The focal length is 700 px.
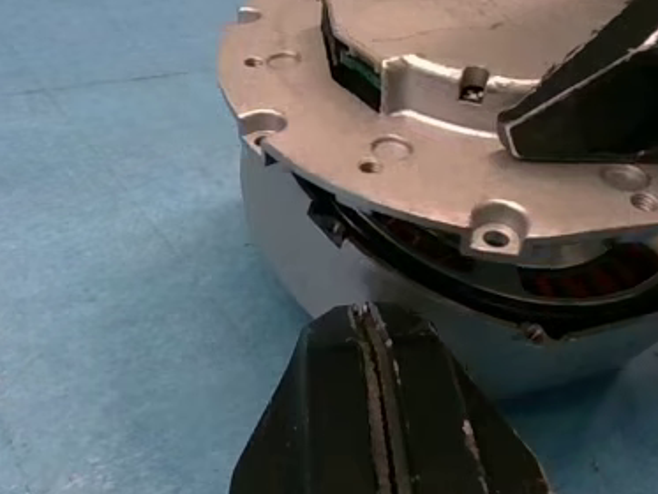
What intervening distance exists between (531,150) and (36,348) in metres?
0.094

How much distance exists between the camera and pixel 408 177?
3.26 inches

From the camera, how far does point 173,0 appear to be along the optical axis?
263 mm

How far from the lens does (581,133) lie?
84mm

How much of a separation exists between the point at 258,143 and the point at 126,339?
0.057 m

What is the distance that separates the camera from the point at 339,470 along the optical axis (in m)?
0.065

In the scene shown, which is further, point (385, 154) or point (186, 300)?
point (186, 300)

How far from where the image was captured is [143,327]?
13.3 centimetres

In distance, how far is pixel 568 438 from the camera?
0.402ft

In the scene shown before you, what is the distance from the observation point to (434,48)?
94mm

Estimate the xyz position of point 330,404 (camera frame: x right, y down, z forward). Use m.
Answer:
(0.000, 0.016, 0.072)

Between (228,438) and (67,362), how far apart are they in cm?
3.3

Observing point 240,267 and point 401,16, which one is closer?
point 401,16

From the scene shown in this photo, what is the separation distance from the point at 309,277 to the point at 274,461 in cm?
4.6

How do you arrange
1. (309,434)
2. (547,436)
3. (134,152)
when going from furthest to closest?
(134,152) > (547,436) > (309,434)

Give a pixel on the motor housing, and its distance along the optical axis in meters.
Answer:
[507, 318], 0.100 meters

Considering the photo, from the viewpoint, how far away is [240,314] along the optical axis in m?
0.138

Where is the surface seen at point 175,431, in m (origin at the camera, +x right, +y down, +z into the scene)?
(-0.026, 0.031, 0.116)
